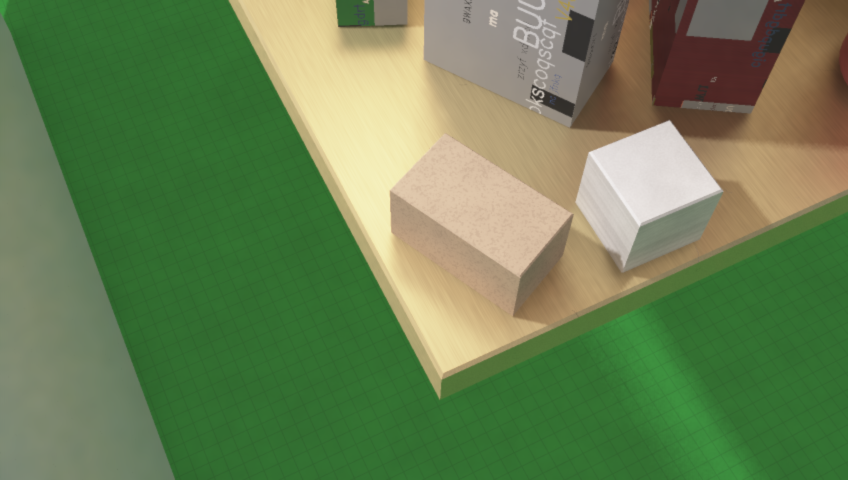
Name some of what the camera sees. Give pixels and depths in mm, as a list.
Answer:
- box (479,222): 463 mm

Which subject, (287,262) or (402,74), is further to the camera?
(287,262)

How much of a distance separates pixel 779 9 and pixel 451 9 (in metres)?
0.17

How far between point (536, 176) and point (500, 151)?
0.082 ft

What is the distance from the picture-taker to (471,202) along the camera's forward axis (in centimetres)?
46.9

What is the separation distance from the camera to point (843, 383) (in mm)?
1340

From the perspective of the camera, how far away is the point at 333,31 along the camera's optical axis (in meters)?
0.58

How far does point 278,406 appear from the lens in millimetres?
1314

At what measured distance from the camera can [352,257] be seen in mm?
1433

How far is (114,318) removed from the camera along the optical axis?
4.453 ft

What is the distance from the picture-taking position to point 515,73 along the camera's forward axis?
532mm

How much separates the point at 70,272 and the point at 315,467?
1.362ft

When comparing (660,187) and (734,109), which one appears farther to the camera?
(734,109)

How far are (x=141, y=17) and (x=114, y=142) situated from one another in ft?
0.86

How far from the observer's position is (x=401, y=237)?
0.50 m

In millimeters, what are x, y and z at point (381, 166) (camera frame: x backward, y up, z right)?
(-529, 40, -23)

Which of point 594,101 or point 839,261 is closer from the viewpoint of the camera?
point 594,101

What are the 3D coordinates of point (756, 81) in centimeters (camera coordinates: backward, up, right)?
(-52.6, 8.5, 17.9)
